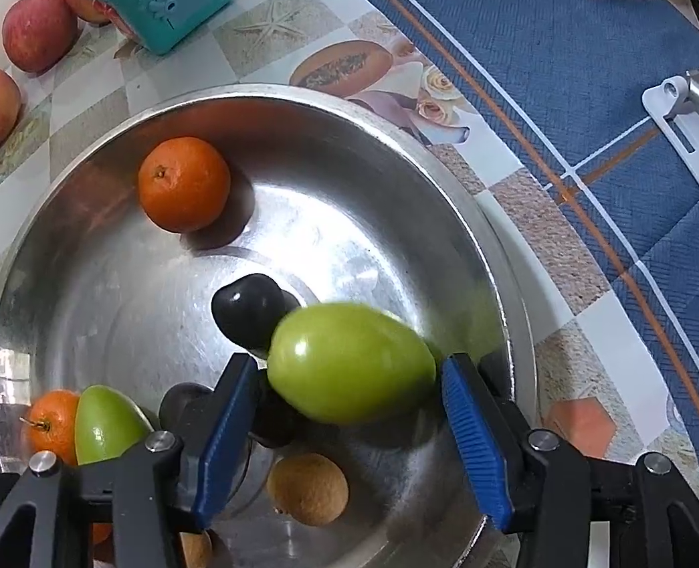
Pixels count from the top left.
Quick one: depth of the surface at <530, 1>?
A: 0.350 metres
B: 0.095 metres
C: 0.183 metres
Answer:
C
What's the spatial distance between the surface at <530, 1> and the surface at <235, 105>?
A: 0.183 metres
B: 0.060 metres
C: 0.104 metres
Answer:
A
Along the viewing direction, how far away is the surface at <330, 286>?
A: 0.085 metres
B: 0.156 metres
C: 0.289 metres
D: 0.046 metres
Answer:
B
Need the farther of the surface at <235, 105> and the surface at <149, 241> from the camera.
A: the surface at <149, 241>
B: the surface at <235, 105>
Answer:
A
Let me know whether the surface at <530, 249> is farther from the camera than 0.07 metres.
A: No
B: Yes
Answer:
B
How far back from the surface at <178, 220> is the surface at <145, 36> along the optical axis?
A: 0.045 metres
B: 0.155 metres
C: 0.083 metres
Answer:
A
Find the real distance, not the image one, between the surface at <530, 249> and the surface at <145, 36>.
A: 0.117 metres
B: 0.244 metres
C: 0.511 metres
Answer:
B
